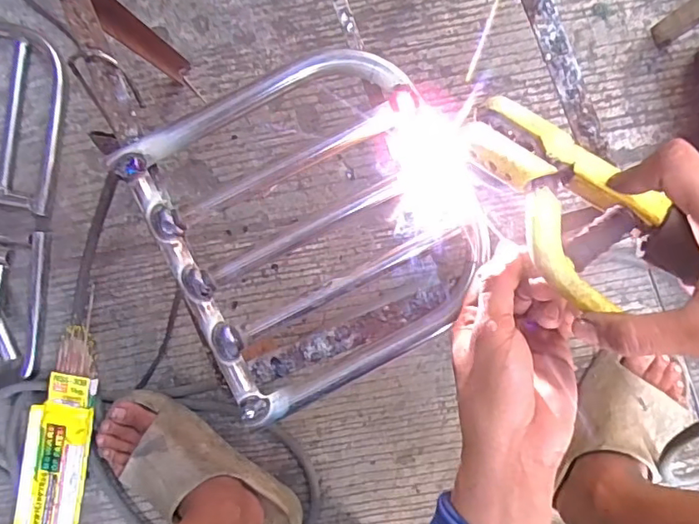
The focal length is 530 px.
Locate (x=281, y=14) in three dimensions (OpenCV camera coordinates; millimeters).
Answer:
(-91, -331, 711)

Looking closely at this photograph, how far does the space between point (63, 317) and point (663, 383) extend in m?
0.810

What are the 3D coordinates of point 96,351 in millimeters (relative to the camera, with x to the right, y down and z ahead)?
(-347, 123, 731)

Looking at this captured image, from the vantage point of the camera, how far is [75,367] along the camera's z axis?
2.254ft

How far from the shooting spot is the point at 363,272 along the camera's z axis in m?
0.413

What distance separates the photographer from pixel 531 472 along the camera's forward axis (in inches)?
12.26

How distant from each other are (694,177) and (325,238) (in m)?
0.503

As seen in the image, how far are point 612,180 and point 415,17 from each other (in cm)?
48.3

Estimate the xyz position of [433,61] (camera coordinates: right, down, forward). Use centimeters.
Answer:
(11.1, -26.6, 70.4)

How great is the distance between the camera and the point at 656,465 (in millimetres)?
630

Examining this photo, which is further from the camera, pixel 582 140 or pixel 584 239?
pixel 582 140

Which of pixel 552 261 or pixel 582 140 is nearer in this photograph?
pixel 552 261

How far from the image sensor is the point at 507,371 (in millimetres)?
312

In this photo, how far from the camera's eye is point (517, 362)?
1.034 feet

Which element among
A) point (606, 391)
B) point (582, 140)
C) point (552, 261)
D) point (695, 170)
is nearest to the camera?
point (695, 170)

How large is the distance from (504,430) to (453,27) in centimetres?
56.7

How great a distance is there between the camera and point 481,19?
697 millimetres

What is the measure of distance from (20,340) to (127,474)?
230 mm

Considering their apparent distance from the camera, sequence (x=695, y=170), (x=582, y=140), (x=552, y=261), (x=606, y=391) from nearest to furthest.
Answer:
(x=695, y=170), (x=552, y=261), (x=582, y=140), (x=606, y=391)

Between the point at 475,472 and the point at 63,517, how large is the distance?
627 millimetres

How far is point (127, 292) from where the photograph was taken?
29.19 inches

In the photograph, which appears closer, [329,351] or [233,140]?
[329,351]

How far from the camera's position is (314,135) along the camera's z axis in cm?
72.3
